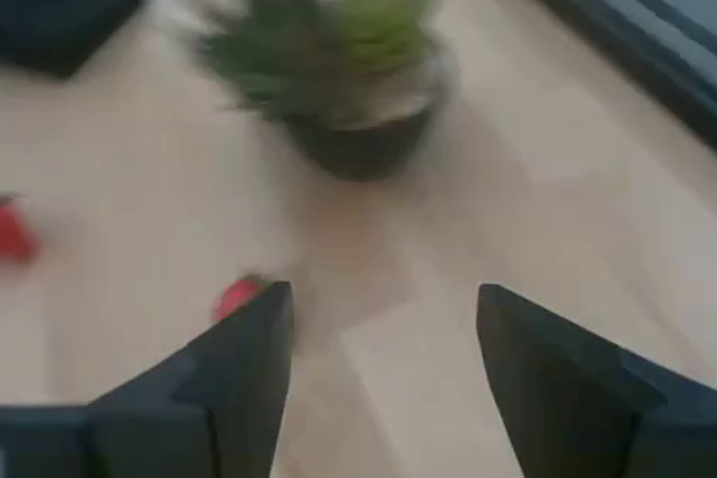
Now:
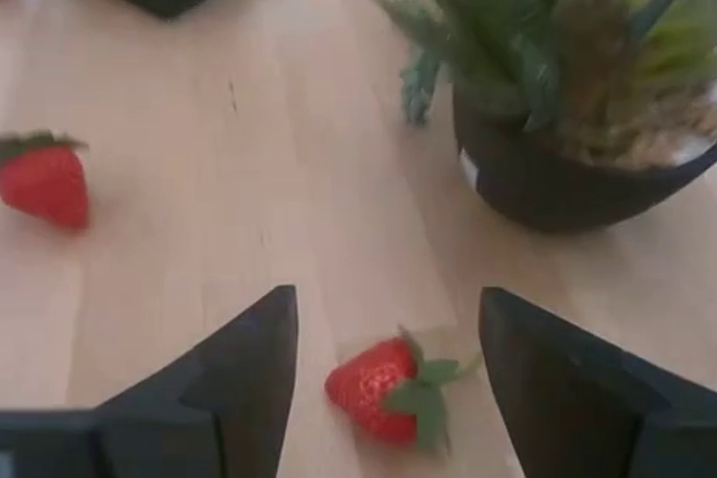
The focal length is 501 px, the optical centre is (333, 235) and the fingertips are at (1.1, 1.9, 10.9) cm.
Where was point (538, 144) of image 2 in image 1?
[315, 125]
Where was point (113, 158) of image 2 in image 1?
[44, 199]
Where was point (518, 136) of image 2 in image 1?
[303, 123]
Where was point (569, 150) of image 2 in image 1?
[333, 124]
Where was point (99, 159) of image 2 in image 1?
[34, 202]
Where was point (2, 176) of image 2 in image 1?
out of view
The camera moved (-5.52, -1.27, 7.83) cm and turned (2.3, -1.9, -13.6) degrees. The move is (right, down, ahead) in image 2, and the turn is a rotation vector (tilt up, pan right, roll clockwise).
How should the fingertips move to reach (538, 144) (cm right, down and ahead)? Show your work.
In image 1: (315, 125)
Lens distortion: small
Without the rotation = (315, 125) rotated by (-2.3, 1.9, 13.6) degrees = (355, 147)
Parallax in x = 355 − 538 = -183 px
Pixels from centre = 355 − 333 = 22 px
Depth = (focal length × move right − pixels from centre × move ahead) / parallax = (501 × (-5.52) − 22 × 7.83) / (-183) = (-2765.52 − 172.26) / (-183) = -2937.78 / (-183) = 16.1 cm
Right of the camera = (x − centre x) × depth / focal length = (538 − 333) × 16.1 / 501 = 6.6 cm
Down from the camera = (y − centre y) × depth / focal length = (144 − 235) × 16.1 / 501 = -2.9 cm
Offset = (right, down, depth) − fingertips = (6.6, -2.9, 16.1) − (1.1, 1.9, 10.9) = (5.5, -4.8, 5.2) cm
Between the fingers? no
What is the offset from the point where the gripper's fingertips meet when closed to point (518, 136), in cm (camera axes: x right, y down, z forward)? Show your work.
In image 1: (303, 123)
Lens distortion: small
Without the rotation = (303, 123) rotated by (-2.3, 1.9, 13.6) degrees = (344, 142)
Parallax in x = 344 − 518 = -174 px
Pixels from centre = 344 − 333 = 11 px
Depth = (focal length × move right − pixels from centre × move ahead) / parallax = (501 × (-5.52) − 11 × 7.83) / (-174) = (-2765.52 − 86.13) / (-174) = -2851.65 / (-174) = 16.4 cm
Right of the camera = (x − centre x) × depth / focal length = (518 − 333) × 16.4 / 501 = 6.1 cm
Down from the camera = (y − centre y) × depth / focal length = (136 − 235) × 16.4 / 501 = -3.2 cm
Offset = (right, down, depth) − fingertips = (6.1, -3.2, 16.4) − (1.1, 1.9, 10.9) = (5.0, -5.1, 5.5) cm
Between the fingers? no
